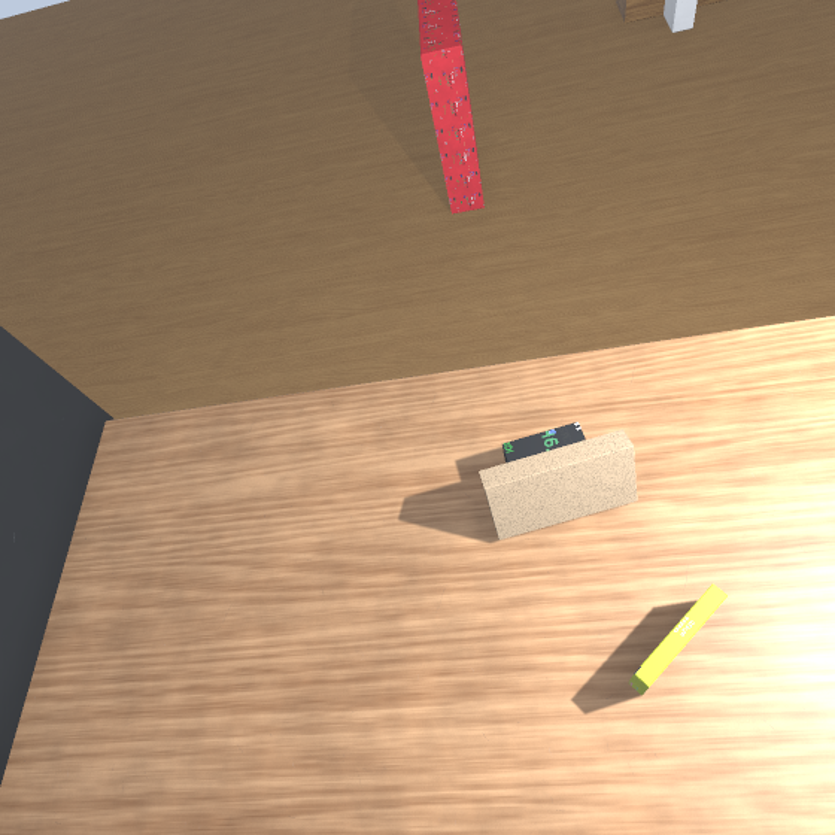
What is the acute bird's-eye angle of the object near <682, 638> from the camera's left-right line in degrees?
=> 42
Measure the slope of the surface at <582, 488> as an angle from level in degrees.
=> 70
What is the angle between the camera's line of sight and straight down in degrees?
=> 33
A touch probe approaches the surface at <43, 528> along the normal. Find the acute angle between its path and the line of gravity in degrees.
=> 90
